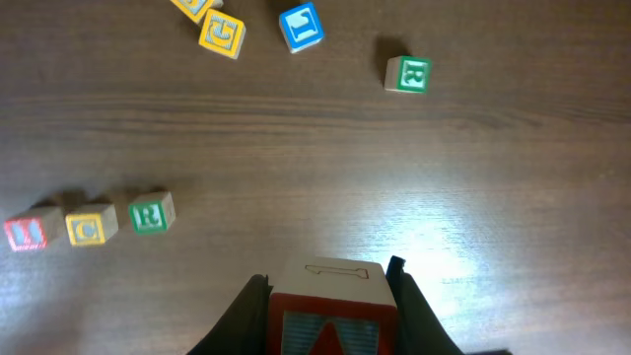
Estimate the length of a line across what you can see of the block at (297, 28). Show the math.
Real span ≈ 3.3 cm
Edges: (283, 35), (318, 20)
Span in the image = √((318 - 283)² + (35 - 20)²) = 38 px
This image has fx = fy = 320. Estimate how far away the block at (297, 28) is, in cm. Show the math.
Depth = focal length · real span / span in the image = 320 · 3.3 / 38 = 27.8 cm
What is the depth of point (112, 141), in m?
0.31
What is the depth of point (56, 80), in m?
0.29
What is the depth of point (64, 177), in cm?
30.9
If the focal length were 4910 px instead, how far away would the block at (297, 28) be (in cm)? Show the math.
Depth = focal length · real span / span in the image = 4910 · 3.3 / 38 = 426.4 cm
